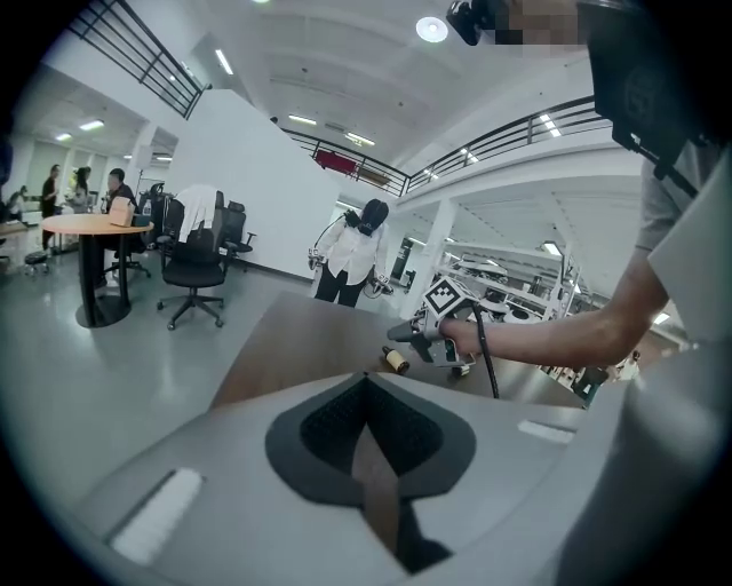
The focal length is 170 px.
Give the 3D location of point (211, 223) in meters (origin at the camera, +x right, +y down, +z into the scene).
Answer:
(-1.438, -0.627, 1.235)

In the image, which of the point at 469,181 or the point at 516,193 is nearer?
the point at 516,193

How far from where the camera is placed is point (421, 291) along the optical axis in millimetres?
2926

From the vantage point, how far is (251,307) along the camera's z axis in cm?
176.8

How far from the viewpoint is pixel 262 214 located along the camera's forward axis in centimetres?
282.0

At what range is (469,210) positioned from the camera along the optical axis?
3199 mm

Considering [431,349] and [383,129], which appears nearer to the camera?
[431,349]

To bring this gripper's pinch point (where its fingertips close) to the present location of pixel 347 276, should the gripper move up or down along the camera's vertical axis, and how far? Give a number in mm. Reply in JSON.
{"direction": "up", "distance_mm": 181}

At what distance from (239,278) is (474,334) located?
3056 mm

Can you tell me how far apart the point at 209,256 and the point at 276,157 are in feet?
8.303

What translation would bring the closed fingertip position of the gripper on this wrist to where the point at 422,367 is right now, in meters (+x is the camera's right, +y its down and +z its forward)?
(0.129, 0.132, 0.275)

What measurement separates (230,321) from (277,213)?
7.807ft

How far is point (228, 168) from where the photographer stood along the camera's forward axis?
2.285 m

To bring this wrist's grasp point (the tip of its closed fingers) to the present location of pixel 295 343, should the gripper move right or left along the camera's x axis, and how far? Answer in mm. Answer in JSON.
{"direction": "left", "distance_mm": 147}

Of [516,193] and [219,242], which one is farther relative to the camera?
[516,193]

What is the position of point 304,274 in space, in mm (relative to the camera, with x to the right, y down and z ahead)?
(-1273, -354, 3505)

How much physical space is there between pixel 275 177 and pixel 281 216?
76.2 cm

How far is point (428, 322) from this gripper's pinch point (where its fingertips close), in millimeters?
225

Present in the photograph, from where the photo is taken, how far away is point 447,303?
0.960 ft

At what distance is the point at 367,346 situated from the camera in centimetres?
41.4

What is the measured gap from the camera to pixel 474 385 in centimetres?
36.1

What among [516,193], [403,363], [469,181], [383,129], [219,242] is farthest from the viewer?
[383,129]

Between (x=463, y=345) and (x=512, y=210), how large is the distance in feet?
11.725

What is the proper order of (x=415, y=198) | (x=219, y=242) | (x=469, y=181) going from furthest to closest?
(x=415, y=198), (x=469, y=181), (x=219, y=242)

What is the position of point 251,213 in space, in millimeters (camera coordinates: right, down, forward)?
(-2134, -1448, 2731)

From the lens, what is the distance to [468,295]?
11.18 inches

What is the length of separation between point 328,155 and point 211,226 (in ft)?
14.145
